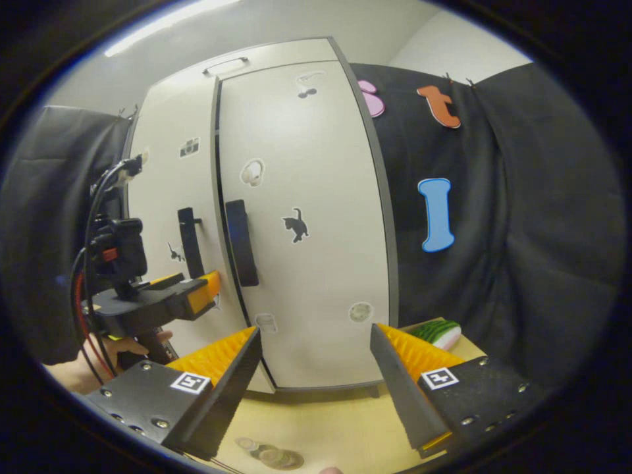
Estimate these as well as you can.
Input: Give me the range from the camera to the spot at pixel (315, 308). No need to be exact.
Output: roughly 34 cm
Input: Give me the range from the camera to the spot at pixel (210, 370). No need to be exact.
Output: roughly 8 cm
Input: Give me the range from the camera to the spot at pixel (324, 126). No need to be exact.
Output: roughly 30 cm
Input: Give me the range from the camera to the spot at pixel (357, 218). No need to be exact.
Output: roughly 32 cm
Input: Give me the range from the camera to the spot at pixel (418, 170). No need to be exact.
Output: roughly 65 cm
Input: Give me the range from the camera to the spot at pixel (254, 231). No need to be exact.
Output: roughly 33 cm
